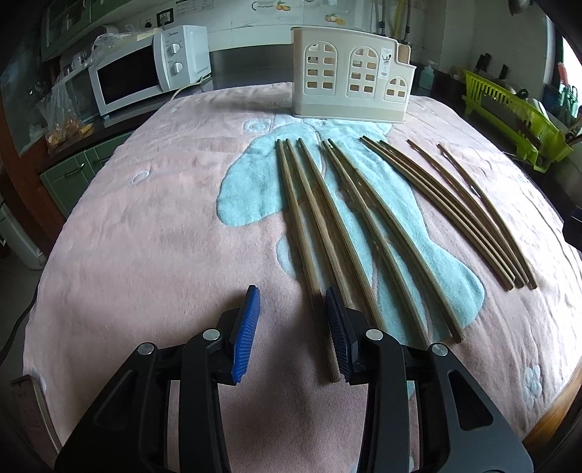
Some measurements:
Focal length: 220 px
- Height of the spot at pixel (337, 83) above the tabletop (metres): 0.057
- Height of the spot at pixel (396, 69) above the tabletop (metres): 0.094
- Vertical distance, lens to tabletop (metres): 0.121
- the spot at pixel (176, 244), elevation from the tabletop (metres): 0.000
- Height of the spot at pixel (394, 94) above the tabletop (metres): 0.050
